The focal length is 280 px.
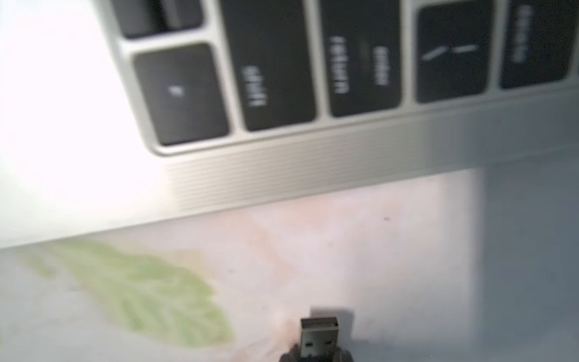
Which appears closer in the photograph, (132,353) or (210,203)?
(210,203)

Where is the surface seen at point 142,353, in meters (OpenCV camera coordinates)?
(-0.049, 0.054, 0.093)

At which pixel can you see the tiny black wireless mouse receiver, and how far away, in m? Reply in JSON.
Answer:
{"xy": [319, 334], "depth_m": 0.085}

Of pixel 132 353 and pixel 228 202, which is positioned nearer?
pixel 228 202

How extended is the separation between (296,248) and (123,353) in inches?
2.69

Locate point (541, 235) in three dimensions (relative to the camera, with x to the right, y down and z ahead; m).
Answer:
(0.079, 0.016, 0.080)

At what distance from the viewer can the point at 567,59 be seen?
0.06 metres

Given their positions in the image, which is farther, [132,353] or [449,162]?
[132,353]

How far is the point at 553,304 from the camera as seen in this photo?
3.54 inches

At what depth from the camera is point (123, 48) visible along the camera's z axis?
59 mm

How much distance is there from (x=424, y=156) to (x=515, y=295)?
0.218 feet

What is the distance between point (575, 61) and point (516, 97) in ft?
0.05

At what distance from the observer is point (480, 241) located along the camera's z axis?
8.1 centimetres

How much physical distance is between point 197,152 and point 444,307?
9.2 centimetres

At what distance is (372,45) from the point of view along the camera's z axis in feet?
0.19

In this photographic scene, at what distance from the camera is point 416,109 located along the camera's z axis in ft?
0.20

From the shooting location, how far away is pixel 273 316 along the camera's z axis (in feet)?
0.29

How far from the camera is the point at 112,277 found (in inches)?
3.24
